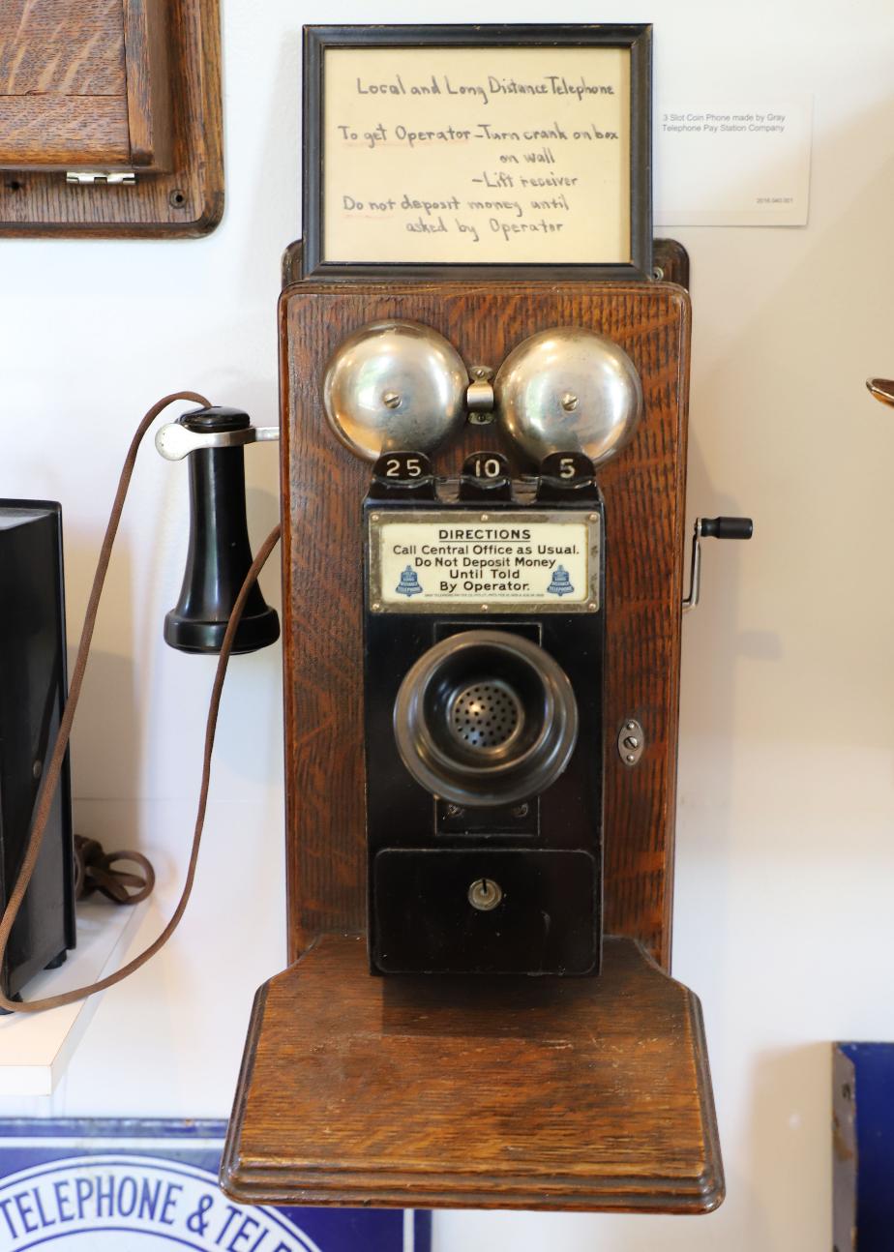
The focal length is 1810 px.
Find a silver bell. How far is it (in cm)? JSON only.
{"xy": [569, 395], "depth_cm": 92.0}
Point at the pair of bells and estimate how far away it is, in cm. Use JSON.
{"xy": [521, 393], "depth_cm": 92.8}
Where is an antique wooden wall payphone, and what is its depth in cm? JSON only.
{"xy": [476, 694], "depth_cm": 86.9}
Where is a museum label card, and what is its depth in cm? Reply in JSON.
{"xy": [732, 163], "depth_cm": 109.6}
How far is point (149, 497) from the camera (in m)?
1.154
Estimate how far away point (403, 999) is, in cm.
93.2
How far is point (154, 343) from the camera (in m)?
1.132
